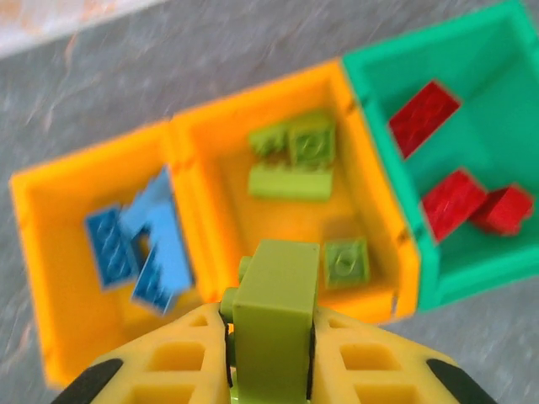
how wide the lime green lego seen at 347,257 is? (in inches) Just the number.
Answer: 1.3
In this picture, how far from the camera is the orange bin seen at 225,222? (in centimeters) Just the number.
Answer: 23.4
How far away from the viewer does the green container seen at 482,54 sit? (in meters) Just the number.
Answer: 0.236
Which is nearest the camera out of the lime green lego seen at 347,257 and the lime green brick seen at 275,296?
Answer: lime green brick
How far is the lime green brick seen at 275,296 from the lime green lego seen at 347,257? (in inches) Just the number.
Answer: 7.2
